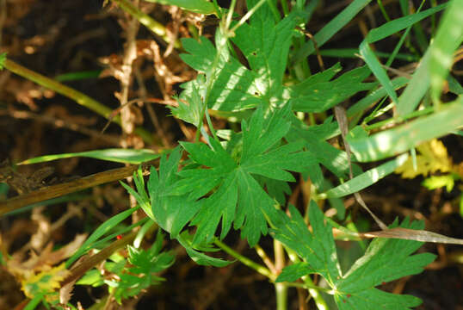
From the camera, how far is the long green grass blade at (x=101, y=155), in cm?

From the viewpoint of this photo, the long green grass blade at (x=101, y=155) is 32.6 centimeters away.

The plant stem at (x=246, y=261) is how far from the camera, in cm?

The camera's distance to the plant stem at (x=246, y=261) comes out to 33.5 centimeters.

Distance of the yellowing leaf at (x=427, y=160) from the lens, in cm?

Relative to the camera, the yellowing leaf at (x=427, y=160) sits at a depth of 36.1 centimeters.

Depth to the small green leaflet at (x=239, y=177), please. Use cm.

Seen from the camera, the small green leaflet at (x=239, y=177) lies at a depth of 27.7 centimeters.

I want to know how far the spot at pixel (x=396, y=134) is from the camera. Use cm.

Seen from the camera, the spot at pixel (x=396, y=134) lies at a depth of 21.5 centimeters.

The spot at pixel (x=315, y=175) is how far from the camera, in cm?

The spot at pixel (x=315, y=175) lies at roughly 31.3 centimeters from the camera.

